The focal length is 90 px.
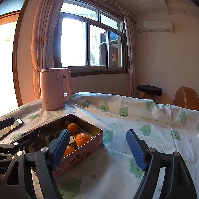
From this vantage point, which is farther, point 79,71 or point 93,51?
point 93,51

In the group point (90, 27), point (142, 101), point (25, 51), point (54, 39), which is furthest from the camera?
point (90, 27)

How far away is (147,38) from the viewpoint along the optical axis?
6.216 feet

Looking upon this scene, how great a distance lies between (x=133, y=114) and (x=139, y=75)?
7.593ft

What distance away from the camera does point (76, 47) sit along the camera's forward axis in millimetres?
1306

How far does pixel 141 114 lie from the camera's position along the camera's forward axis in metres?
0.362

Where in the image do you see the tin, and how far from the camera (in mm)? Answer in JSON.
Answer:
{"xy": [95, 142], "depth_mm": 209}

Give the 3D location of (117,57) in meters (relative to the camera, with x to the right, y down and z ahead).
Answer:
(0.442, -1.018, 2.084)

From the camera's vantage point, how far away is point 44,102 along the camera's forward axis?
0.436 m

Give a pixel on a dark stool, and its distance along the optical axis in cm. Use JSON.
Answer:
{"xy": [149, 90], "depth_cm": 177.2}

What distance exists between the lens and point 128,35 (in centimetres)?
183.3

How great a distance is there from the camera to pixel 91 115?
39.2 centimetres

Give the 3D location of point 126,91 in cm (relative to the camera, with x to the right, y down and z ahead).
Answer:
(69.0, -22.5, 237.6)

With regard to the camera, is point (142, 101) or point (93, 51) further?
point (93, 51)

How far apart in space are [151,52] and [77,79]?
2020mm

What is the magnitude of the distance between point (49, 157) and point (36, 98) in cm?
109.0

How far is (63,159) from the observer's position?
143 millimetres

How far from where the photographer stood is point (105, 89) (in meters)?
1.833

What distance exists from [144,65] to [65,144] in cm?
262.2
